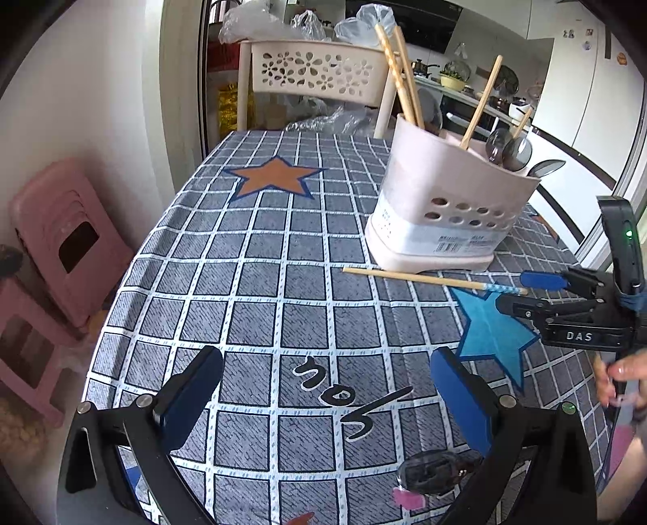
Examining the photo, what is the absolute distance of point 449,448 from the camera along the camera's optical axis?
4.89 inches

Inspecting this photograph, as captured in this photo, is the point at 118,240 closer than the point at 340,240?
No

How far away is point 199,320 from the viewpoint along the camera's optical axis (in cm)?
16.9

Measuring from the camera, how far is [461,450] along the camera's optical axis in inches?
4.83

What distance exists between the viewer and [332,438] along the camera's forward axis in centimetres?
12.8

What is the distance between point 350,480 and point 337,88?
0.642 metres

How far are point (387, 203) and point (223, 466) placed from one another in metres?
0.231

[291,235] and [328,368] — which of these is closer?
[328,368]

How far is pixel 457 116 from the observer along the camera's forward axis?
1.328 metres

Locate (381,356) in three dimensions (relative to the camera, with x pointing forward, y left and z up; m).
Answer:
(0.170, -0.040, -0.057)

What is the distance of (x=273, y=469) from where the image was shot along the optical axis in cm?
11.0

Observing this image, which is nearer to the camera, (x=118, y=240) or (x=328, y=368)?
(x=328, y=368)

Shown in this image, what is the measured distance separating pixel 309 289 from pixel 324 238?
0.220 ft

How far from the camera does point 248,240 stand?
23.4 cm

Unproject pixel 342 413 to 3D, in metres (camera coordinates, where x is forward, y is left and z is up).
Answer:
(0.140, -0.010, -0.086)

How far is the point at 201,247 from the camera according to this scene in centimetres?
22.1

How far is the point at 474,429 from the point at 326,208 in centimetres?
26.5

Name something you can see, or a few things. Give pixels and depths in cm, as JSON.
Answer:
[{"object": "chopstick", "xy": [432, 279], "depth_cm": 22.5}, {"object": "holder", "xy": [448, 210], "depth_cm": 17.8}]
